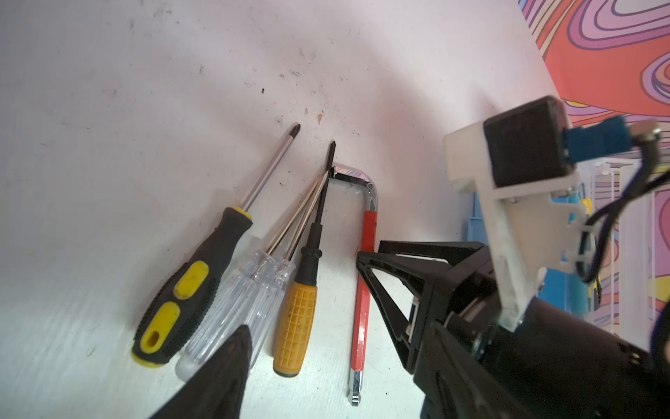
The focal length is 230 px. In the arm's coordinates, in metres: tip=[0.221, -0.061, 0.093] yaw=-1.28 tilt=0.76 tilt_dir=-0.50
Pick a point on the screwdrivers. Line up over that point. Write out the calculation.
Screwdrivers: at (296, 319)
Spot straight below the gripper: (273, 292)
Gap right in the picture ~ 0.014 m
Gap up in the picture ~ -0.018 m
Picture right, in the arm's axes = (cos(yaw), sin(yaw)) = (cos(-1.28), sin(-1.28)) = (0.287, -0.958)
Picture up, in the arm's axes = (-sin(yaw), cos(yaw)) = (0.958, 0.287)
Move = gap right * picture right + gap up * picture up = 0.014 * (0.287, -0.958) + (-0.018) * (0.958, 0.287) = (-0.013, -0.019) m
Goal = tip + move = (0.221, -0.061) + (-0.013, -0.019) = (0.208, -0.080) m
Distance to move = sqrt((-0.013)**2 + (-0.019)**2) = 0.023 m
Lined up to begin with (within 0.02 m)? 0.023 >= 0.02, so no
